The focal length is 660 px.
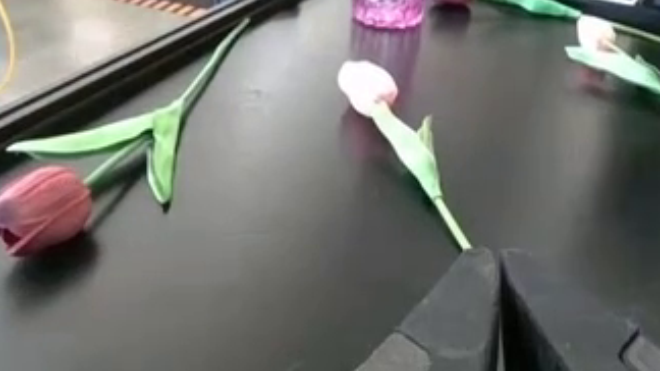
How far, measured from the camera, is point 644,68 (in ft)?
1.636

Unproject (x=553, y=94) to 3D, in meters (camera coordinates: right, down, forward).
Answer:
(0.173, -0.070, 0.491)

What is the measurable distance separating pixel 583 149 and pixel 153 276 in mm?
277

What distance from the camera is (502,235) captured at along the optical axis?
34.9 cm

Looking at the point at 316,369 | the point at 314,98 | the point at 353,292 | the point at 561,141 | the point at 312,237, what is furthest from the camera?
the point at 314,98

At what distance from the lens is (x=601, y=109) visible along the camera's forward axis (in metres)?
0.473

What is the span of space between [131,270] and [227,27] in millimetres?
303

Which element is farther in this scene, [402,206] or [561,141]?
[561,141]

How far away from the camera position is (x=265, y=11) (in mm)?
622

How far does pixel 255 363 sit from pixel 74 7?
2.951 metres

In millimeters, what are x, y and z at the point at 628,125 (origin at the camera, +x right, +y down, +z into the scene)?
(218, -44, 455)

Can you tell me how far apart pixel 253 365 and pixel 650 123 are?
0.340m

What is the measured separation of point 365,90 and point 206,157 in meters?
0.110

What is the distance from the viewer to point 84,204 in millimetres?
337

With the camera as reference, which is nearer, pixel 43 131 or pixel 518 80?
pixel 43 131

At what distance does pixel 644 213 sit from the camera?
36.6 centimetres

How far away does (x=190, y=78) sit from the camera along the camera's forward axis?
19.88 inches

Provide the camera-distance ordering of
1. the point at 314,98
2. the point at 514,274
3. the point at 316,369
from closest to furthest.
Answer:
1. the point at 514,274
2. the point at 316,369
3. the point at 314,98

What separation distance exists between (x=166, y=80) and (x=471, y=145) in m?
0.230

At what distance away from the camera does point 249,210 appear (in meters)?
0.367

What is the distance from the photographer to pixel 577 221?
1.178 ft

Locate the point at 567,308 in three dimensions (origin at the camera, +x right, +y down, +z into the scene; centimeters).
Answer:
(2.9, 1.5, 7.8)

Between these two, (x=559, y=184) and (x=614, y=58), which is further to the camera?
(x=614, y=58)
